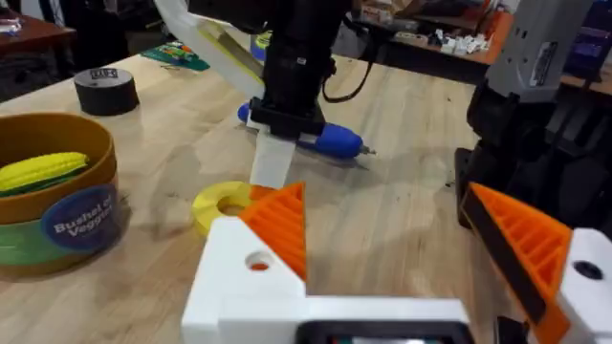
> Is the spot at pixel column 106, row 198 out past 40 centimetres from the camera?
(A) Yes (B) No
(B)
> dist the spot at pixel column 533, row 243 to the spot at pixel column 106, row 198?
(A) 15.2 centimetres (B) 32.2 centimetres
(B)
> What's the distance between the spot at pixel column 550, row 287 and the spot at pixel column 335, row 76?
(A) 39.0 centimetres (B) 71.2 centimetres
(B)
